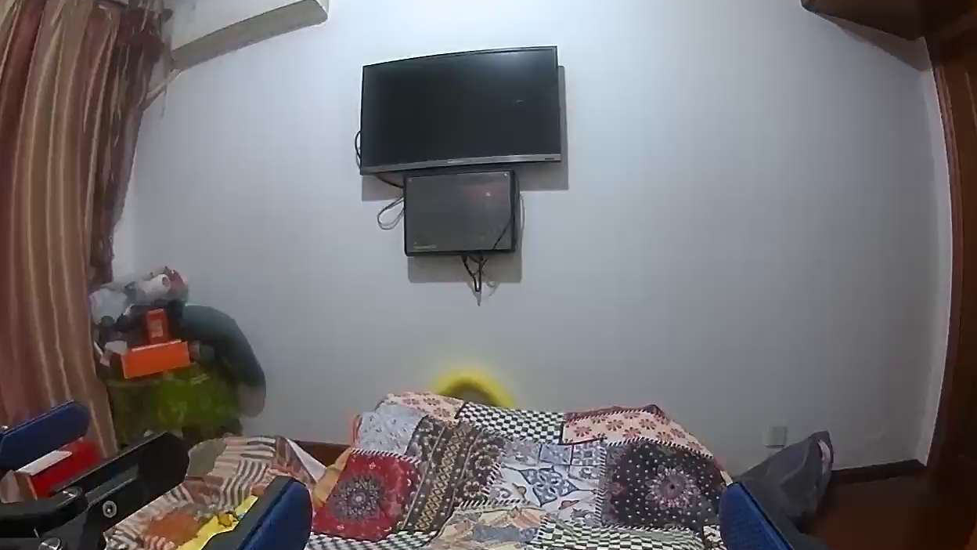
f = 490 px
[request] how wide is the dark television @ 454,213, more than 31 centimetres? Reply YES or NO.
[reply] YES.
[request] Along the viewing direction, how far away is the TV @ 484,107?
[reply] Around 153 centimetres.
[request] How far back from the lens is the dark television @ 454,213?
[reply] Around 161 centimetres.
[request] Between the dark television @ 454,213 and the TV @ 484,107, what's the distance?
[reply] Around 39 centimetres.
